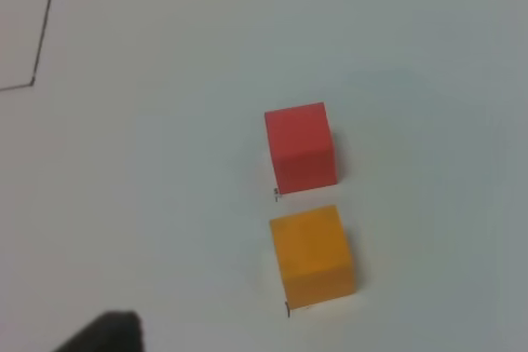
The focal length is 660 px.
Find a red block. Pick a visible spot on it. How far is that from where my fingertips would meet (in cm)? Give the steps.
Where the fingertips would meet: pixel (359, 332), depth ~ 12.0 cm
Red block: pixel (301, 143), depth ~ 41.8 cm
Ahead = object depth - fingertip depth = 41.8 - 12.0 = 29.8 cm
Right of the fingertips ~ -3.0 cm
Down from the fingertips ~ -4.6 cm
Straight-line distance = sqrt(ahead**2 + right**2 + down**2) = sqrt(29.8**2 + (-3.0)**2 + (-4.6)**2) = 30.3 cm
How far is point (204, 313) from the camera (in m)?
0.398
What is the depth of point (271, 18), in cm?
57.5
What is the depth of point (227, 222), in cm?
44.0
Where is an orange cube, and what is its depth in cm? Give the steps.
Position in the image: (313, 253)
Edges: (303, 213), (324, 300)
Size in the image = sqrt((324 - 303)**2 + (300 - 213)**2) = 89 px
True size ~ 5.4 cm
Distance from the camera = focal length * true size / size in the image = 660 * 5.4 / 89 = 40.0 cm
